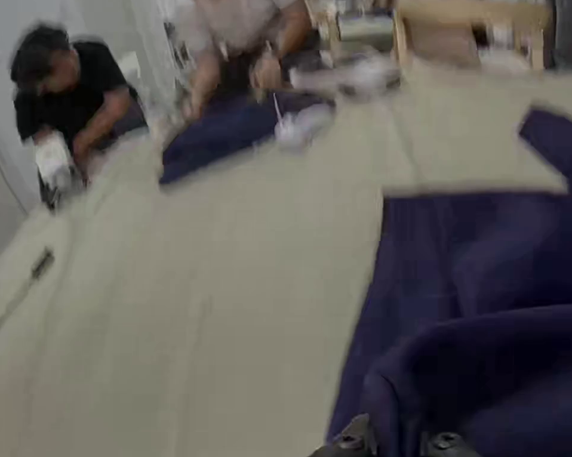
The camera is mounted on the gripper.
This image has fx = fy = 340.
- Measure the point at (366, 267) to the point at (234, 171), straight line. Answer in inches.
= 13.6
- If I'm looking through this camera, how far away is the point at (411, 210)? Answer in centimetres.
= 35.6
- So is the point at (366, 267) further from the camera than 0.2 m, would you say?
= yes
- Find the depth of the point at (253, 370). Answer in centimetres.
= 28.1
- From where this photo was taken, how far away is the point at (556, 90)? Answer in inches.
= 24.9
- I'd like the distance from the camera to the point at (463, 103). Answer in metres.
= 0.625
